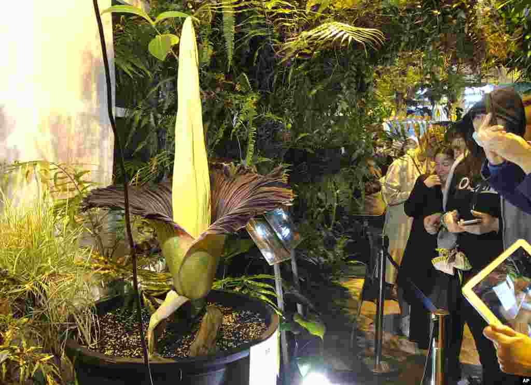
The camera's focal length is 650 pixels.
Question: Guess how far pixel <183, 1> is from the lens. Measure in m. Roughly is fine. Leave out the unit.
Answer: 4.6

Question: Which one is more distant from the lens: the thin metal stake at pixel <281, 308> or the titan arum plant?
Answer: thin metal stake

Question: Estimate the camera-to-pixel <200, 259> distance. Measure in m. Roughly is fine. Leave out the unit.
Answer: 3.0

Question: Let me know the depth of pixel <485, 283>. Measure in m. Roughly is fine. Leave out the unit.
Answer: 3.2

